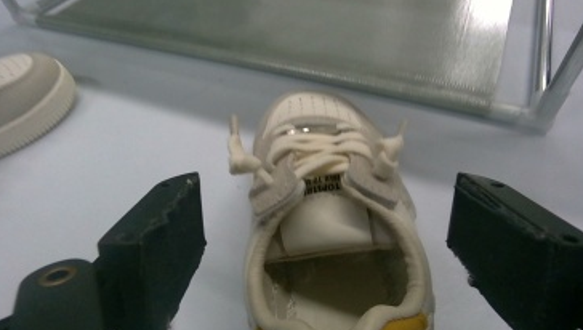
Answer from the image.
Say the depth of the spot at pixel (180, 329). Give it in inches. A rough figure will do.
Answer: 6 inches
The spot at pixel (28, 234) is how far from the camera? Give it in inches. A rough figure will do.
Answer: 8 inches
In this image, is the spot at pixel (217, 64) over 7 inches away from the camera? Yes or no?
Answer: yes
